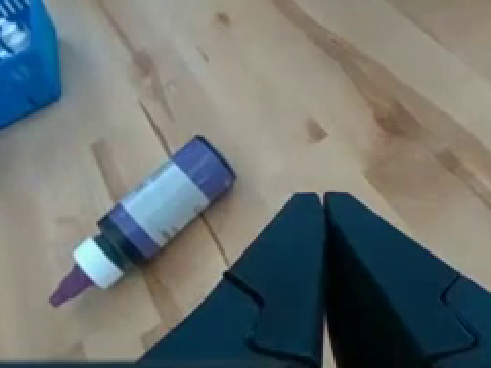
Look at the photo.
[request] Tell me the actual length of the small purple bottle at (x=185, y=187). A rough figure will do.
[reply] My estimate is 5 inches.
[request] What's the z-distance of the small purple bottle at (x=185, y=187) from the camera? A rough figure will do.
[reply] Roughly 14 inches from the viewpoint.
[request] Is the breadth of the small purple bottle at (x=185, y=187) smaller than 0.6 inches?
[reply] no
